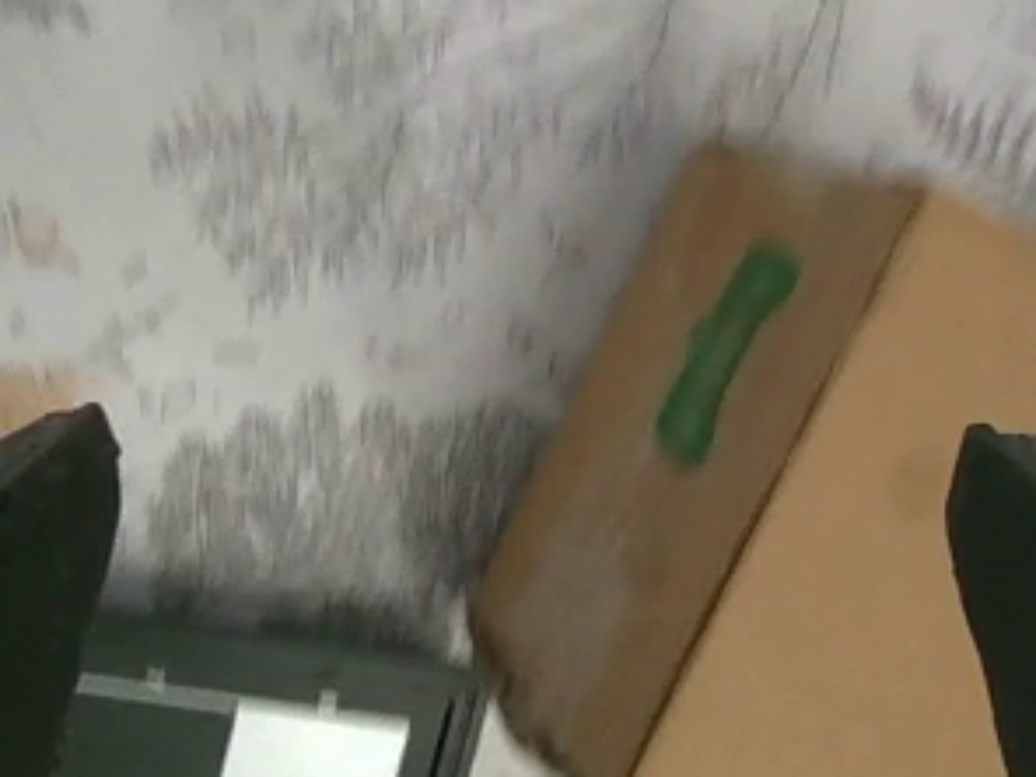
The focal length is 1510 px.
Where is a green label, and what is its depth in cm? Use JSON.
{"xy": [761, 288], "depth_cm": 27.5}
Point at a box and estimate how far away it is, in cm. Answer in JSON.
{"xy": [719, 610], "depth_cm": 24.3}
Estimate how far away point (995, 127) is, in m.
0.353
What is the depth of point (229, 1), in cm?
30.2
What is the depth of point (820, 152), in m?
0.342
